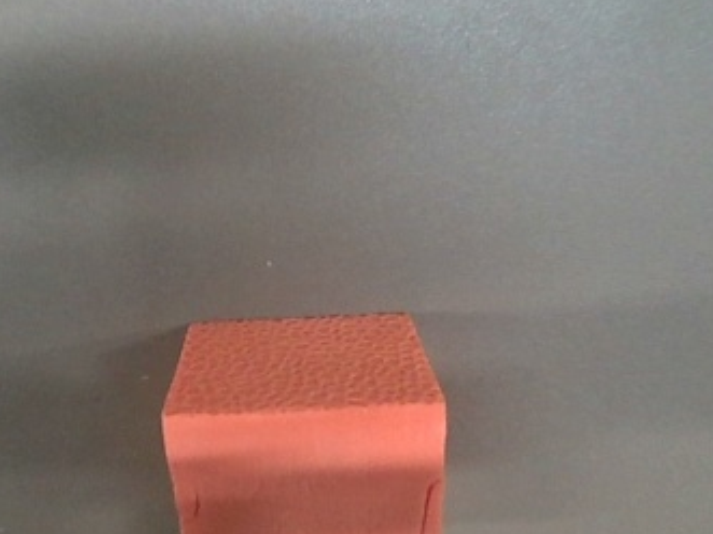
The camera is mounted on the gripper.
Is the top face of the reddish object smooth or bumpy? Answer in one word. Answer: bumpy
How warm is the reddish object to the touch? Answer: can't tell from the photo
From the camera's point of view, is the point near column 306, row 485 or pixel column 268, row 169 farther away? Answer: pixel column 268, row 169
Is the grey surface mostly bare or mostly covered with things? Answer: mostly bare
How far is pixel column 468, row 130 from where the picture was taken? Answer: approx. 21.9 cm
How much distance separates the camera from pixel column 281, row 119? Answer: approx. 21.5 cm
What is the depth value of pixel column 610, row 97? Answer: approx. 22.0 cm
